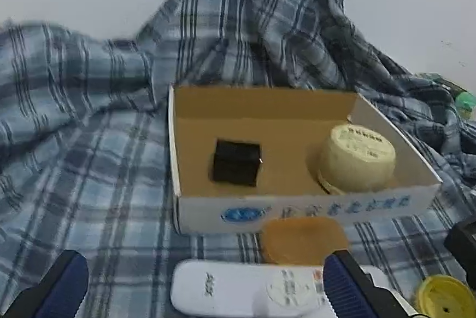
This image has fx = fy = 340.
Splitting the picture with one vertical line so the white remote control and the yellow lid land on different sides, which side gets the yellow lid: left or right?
Right.

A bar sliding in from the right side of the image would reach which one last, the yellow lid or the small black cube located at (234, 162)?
The small black cube.

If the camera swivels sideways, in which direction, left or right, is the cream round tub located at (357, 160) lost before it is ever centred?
Left.

